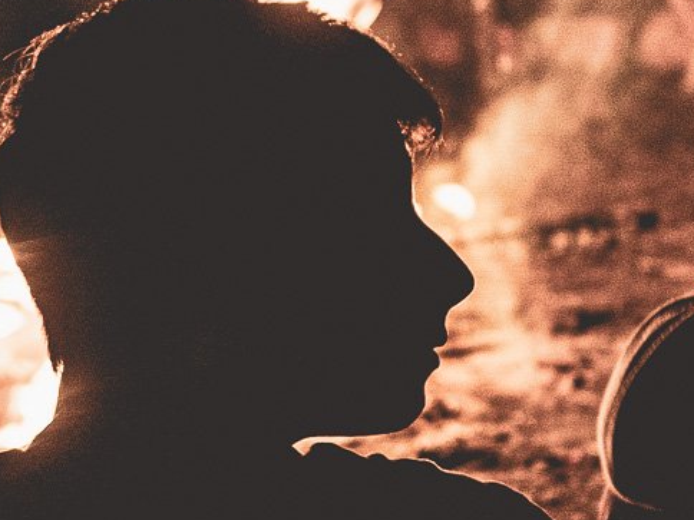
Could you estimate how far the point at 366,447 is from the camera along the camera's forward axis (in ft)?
18.5

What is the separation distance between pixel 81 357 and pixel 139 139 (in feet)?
0.84

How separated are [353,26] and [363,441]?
457 cm

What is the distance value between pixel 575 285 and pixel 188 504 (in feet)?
21.0

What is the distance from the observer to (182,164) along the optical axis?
48.5 inches

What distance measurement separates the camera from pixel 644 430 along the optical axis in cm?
173

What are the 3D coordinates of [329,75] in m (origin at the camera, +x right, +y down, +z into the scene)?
(-0.02, -0.20, 1.30)

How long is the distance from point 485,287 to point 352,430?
6358 millimetres

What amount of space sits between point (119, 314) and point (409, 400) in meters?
0.34

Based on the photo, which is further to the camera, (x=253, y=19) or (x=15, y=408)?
(x=15, y=408)

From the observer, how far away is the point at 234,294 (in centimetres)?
126

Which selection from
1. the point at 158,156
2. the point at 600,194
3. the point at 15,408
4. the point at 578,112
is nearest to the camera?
the point at 158,156

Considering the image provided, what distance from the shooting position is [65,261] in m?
1.28

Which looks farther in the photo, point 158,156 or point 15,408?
point 15,408

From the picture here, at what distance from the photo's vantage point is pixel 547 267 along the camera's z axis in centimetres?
782

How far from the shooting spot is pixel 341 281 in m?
1.29

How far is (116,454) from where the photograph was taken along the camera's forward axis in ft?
4.13

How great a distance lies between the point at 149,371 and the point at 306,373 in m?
0.17

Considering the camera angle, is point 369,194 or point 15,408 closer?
point 369,194

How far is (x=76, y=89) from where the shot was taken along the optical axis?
126 centimetres

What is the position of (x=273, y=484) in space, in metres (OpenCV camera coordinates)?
(-0.08, 0.24, 1.28)

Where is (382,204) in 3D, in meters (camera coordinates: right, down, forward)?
(0.04, -0.06, 1.31)

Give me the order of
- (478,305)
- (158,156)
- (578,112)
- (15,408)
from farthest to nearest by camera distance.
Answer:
(578,112)
(478,305)
(15,408)
(158,156)
